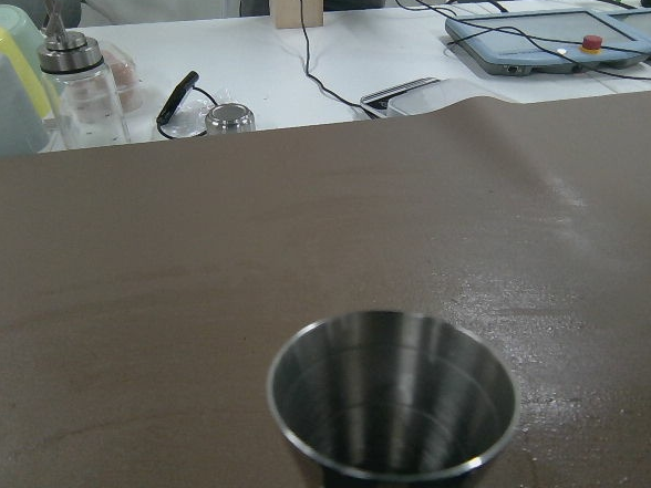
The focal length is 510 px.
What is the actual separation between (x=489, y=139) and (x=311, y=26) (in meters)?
0.67

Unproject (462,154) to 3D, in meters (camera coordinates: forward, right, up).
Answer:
(0.430, 0.115, 0.075)

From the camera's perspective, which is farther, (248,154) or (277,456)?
(248,154)

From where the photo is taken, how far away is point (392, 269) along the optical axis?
32.4 centimetres

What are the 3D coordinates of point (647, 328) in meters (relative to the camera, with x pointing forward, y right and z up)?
(0.286, 0.181, -0.047)

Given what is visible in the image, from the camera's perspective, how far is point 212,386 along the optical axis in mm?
259

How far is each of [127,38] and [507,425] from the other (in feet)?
3.27

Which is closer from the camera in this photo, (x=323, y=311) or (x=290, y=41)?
(x=323, y=311)

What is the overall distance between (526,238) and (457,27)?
698mm

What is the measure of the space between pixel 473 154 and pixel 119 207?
0.928 ft

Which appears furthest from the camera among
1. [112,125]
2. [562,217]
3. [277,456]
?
[112,125]

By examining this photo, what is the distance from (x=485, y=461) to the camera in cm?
14.6

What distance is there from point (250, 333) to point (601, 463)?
0.18 metres

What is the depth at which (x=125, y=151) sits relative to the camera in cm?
43.5

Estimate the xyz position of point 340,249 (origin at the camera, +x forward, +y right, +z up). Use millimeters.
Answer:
(338, 10, -4)

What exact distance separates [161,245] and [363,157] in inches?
7.06

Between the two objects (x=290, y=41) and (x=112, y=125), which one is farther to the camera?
(x=290, y=41)

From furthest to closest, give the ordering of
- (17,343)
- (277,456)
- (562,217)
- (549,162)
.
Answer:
(549,162) > (562,217) > (17,343) > (277,456)

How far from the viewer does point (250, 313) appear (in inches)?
11.65

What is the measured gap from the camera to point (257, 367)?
0.876 ft

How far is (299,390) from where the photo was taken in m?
0.18

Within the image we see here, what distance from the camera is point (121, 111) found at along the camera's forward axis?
49.7cm

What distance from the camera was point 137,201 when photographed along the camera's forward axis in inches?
14.93
